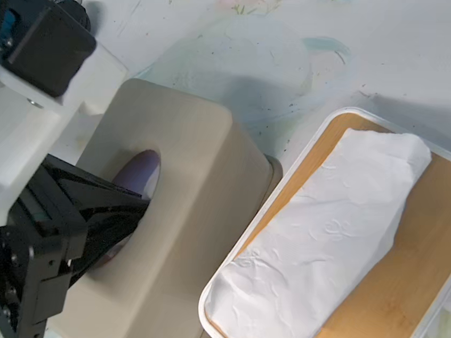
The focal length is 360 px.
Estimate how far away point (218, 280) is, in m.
0.182
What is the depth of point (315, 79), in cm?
35.4
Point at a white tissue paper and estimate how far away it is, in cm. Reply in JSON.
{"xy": [278, 289], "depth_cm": 17.6}
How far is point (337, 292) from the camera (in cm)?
17.0
